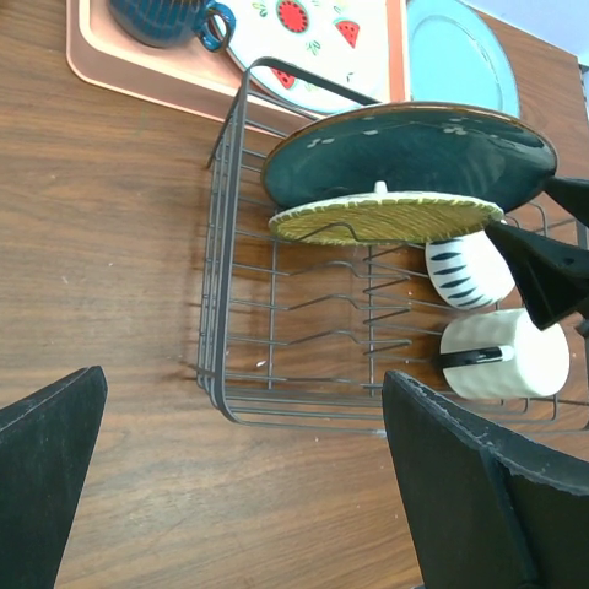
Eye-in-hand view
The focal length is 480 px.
- How far ahead of the fingertips is the white plate at (335,39), measured along the gripper's pointing direction? In centimetres, please. Digits only.
= 43.2
- How far to the side of the end effector does the dish rack at (304,324) lie? In centimetres, please. Digits only. Count right as positive.
= +4.3
- By how much should the gripper move forward to bring its tips level with the dish rack at (304,324)? In centimetres, please. Digits only.
= 19.6
- Should you shift left or right to be lined up with the white plate at (335,39)?
= right
